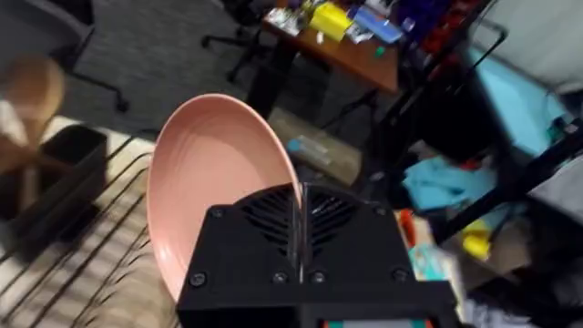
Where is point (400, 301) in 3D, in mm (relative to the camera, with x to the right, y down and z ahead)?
(33, 45, 106)

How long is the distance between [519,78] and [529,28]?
0.320 meters

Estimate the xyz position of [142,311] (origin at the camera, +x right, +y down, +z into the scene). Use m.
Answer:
(-0.202, 0.201, 0.440)

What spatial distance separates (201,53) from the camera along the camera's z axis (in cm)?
262.6

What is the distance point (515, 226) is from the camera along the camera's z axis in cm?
174.3

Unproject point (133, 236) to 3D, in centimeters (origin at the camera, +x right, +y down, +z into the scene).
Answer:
(-24.2, 11.5, 49.7)

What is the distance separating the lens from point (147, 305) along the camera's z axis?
446mm

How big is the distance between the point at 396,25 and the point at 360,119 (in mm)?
856

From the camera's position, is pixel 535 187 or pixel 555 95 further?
pixel 555 95

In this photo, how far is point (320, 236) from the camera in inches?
5.88

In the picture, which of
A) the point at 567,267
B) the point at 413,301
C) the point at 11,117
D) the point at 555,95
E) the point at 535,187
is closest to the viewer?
the point at 413,301

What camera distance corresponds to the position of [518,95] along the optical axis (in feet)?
6.469

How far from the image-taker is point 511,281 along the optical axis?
1.863 meters

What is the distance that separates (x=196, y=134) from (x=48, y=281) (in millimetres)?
347

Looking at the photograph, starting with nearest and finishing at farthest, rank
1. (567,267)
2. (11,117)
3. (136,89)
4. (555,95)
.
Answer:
1. (11,117)
2. (567,267)
3. (136,89)
4. (555,95)

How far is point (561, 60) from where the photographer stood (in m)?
2.199

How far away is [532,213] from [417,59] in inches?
94.75

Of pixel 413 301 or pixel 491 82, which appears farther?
pixel 491 82

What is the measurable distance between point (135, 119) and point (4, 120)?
1.704 meters

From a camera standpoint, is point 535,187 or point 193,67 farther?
point 193,67

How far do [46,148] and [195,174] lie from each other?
285 millimetres

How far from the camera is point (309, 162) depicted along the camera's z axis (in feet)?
6.463

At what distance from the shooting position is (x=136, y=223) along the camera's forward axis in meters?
0.510
